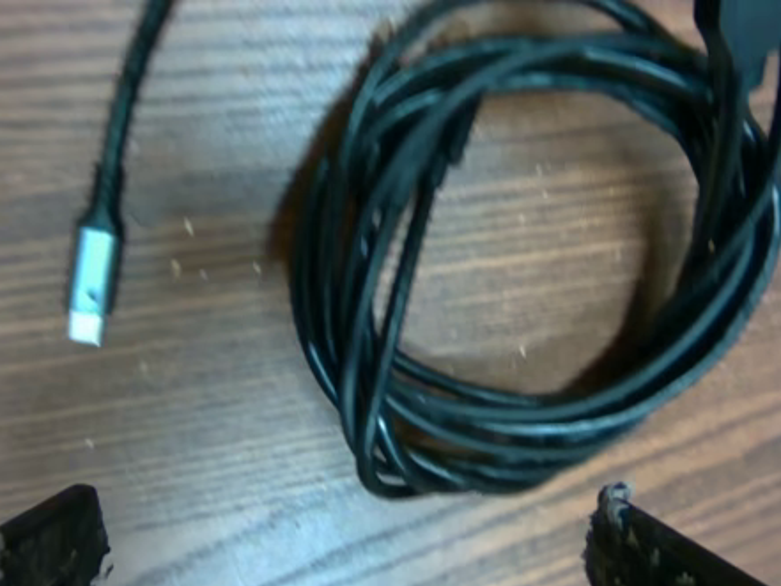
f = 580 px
**Is the fingertip distance to the silver plug @ [89, 282] shorter than 14 centimeters? Write 1 for yes and 0 for no.**
1

